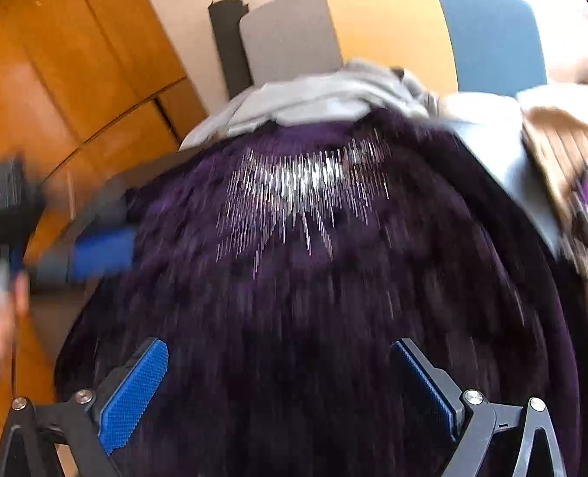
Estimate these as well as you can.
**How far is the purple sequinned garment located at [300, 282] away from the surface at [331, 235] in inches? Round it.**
Approximately 2 in.

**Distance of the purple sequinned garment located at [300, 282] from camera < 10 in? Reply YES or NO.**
YES

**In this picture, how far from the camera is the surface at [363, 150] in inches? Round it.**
12 in.

